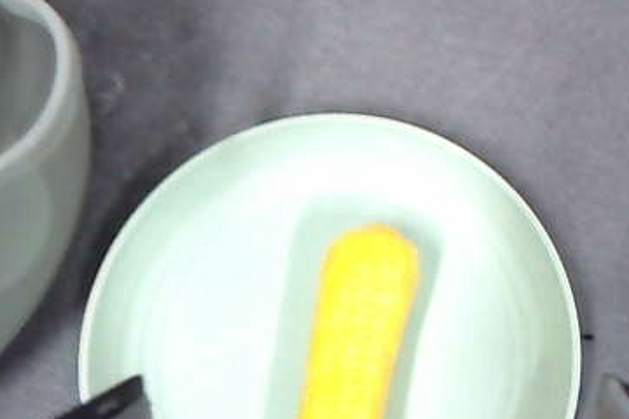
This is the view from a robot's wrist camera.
Question: whats the distance gripper tips -> the corn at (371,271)
Give it in centimeters. Number only.
Answer: 17.8

